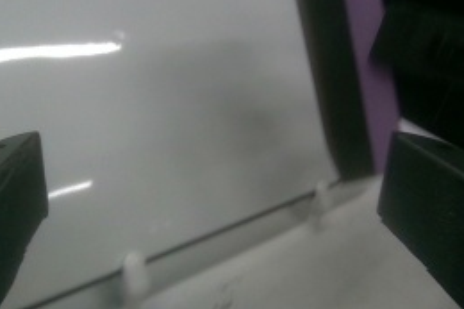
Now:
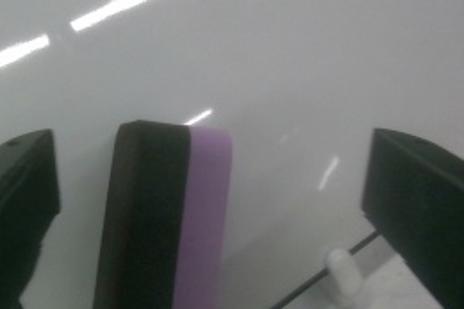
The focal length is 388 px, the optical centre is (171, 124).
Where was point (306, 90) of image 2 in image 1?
[140, 118]
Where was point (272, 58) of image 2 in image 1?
[119, 85]
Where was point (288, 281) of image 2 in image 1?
[85, 270]
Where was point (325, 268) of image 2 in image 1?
[121, 267]
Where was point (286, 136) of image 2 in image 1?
[115, 148]
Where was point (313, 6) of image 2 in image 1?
[161, 59]
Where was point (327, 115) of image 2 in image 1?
[152, 142]
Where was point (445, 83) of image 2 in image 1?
[248, 149]
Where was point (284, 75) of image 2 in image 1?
[125, 101]
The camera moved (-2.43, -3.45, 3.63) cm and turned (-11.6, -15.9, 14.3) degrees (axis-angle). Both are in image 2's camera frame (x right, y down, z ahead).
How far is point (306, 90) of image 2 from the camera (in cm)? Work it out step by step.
Match in image 1: (140, 118)
Lens distortion: small
Without the rotation = (140, 118) rotated by (11.6, 15.9, -14.3) degrees = (238, 32)
Parallax in x = 238 − 306 = -68 px
Pixels from centre = 238 − 171 = 67 px
Depth = (focal length × move right − pixels from centre × move ahead) / parallax = (388 × (-2.43) − 67 × 3.63) / (-68) = (-942.84 − 243.21) / (-68) = -1186.05 / (-68) = 17.4 cm
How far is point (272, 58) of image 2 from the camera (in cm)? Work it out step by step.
Match in image 1: (119, 85)
Lens distortion: small
Without the rotation = (119, 85) rotated by (11.6, 15.9, -14.3) degrees = (208, 5)
Parallax in x = 208 − 272 = -64 px
Pixels from centre = 208 − 171 = 37 px
Depth = (focal length × move right − pixels from centre × move ahead) / parallax = (388 × (-2.43) − 37 × 3.63) / (-64) = (-942.84 − 134.31) / (-64) = -1077.15 / (-64) = 16.8 cm
